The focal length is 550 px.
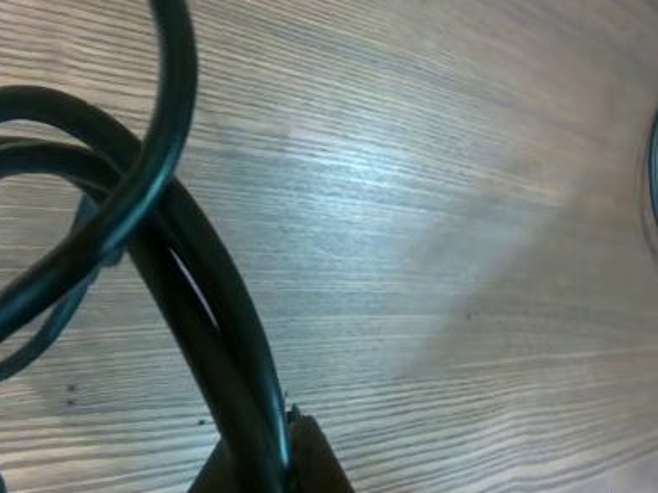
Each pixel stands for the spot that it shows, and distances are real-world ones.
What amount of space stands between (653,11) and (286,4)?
1.028 feet

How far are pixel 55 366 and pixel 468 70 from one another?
25.9 centimetres

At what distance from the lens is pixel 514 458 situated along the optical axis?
465 mm

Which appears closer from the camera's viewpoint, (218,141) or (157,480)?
(218,141)

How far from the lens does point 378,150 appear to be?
11.41 inches

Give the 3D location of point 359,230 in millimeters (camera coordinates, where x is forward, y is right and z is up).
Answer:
(297, 15, 9)

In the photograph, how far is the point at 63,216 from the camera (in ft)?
0.665

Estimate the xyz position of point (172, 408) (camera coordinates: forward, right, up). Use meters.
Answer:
(0.254, -0.074, -0.076)

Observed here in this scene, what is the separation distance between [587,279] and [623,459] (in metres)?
0.269

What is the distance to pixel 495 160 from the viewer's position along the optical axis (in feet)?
1.149

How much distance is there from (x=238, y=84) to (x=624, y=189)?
0.352 metres

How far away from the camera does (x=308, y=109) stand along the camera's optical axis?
25.8 centimetres

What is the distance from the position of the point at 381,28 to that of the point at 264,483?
0.247 m

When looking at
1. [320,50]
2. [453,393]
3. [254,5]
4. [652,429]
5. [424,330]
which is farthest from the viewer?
[652,429]

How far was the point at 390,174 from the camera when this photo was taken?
11.78 inches

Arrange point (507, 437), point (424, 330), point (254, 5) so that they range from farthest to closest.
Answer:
point (507, 437), point (424, 330), point (254, 5)

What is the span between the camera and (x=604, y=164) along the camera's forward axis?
428 millimetres

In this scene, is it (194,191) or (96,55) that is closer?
(96,55)

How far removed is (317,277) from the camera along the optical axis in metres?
0.287

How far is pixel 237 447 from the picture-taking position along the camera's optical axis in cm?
7.0

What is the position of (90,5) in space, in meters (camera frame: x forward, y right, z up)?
(0.191, -0.085, 0.087)

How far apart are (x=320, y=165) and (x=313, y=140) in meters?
0.013

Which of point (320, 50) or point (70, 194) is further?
point (320, 50)
